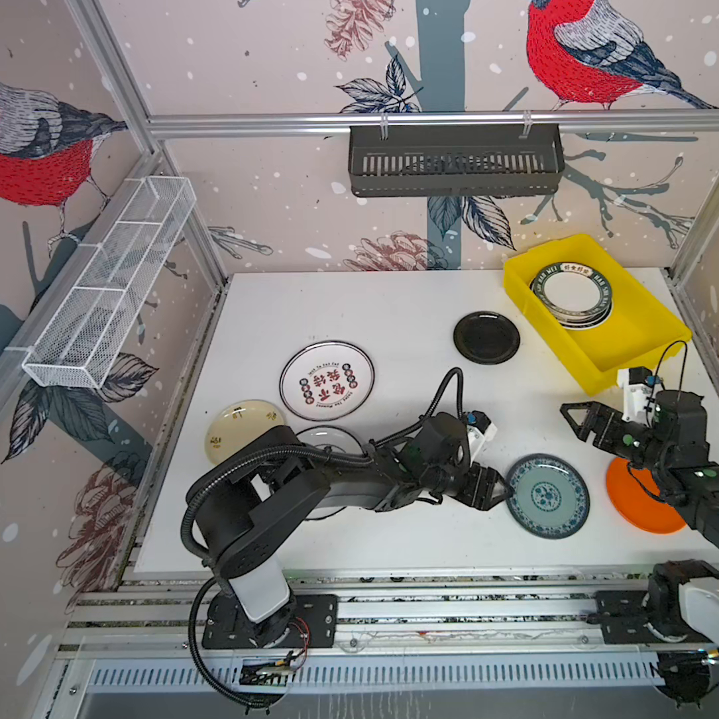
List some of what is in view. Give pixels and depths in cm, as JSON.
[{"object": "black hanging basket", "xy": [380, 164], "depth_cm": 97.0}, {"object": "black round plate", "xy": [488, 338], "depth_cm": 108.2}, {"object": "horizontal aluminium bar", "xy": [165, 124], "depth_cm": 95.7}, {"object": "white wire mesh basket", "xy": [110, 277], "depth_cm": 81.0}]
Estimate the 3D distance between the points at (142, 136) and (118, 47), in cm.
16.0
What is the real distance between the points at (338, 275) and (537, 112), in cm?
62.3
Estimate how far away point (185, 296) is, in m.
1.152
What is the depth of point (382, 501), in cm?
64.0
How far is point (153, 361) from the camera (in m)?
0.998
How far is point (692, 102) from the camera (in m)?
0.963
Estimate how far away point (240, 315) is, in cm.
117.5
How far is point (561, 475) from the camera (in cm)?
89.6
